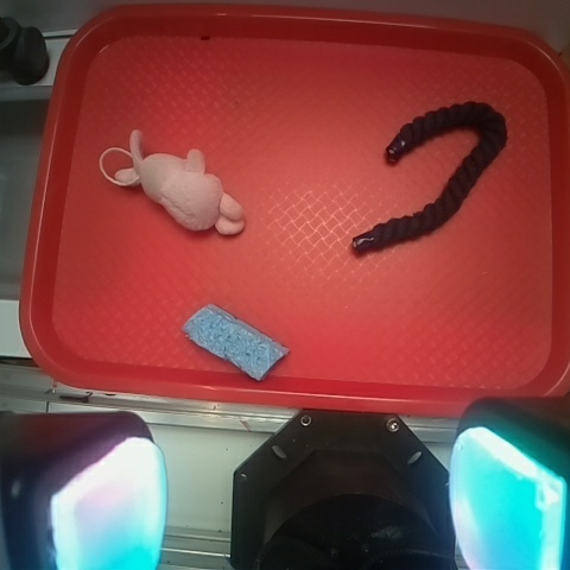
Tell me how wide the blue sponge is. Answer: 1.1 inches
Compare the pink bunny with the red tray: which one is closer to the camera? Answer: Pretty sure it's the pink bunny.
How much does the blue sponge measure along its longest side? Answer: 2.7 inches or so.
How far are the dark blue worm toy at (466, 178) and the pink bunny at (185, 191) from each other? Answer: 8.1 inches
